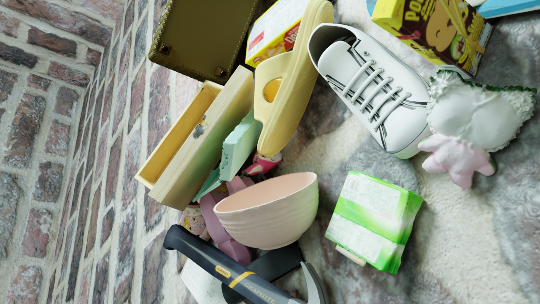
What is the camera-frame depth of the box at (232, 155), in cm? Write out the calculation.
Edges: (253, 116), (192, 201)
Physical size across the view ≈ 17.6 cm
Apparent size = sqrt((253 - 192)^2 + (201 - 116)^2) = 105 px
Focal length ≈ 390 px
Distance from the camera = focal length * physical size / apparent size = 390 * 17.6 / 105 = 65.4 cm
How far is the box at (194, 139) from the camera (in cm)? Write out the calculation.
Edges: (251, 70), (156, 201)
Physical size across the view ≈ 29.4 cm
Apparent size = sqrt((251 - 156)^2 + (201 - 70)^2) = 162 px
Distance from the camera = focal length * physical size / apparent size = 390 * 29.4 / 162 = 70.8 cm
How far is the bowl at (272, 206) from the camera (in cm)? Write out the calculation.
Edges: (219, 221), (318, 182)
Physical size across the view ≈ 14.9 cm
Apparent size = sqrt((318 - 219)^2 + (221 - 182)^2) = 106 px
Distance from the camera = focal length * physical size / apparent size = 390 * 14.9 / 106 = 54.8 cm
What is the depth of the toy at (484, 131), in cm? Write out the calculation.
Edges: (484, 84), (463, 188)
Physical size across the view ≈ 10.3 cm
Apparent size = sqrt((484 - 463)^2 + (188 - 84)^2) = 106 px
Distance from the camera = focal length * physical size / apparent size = 390 * 10.3 / 106 = 37.9 cm
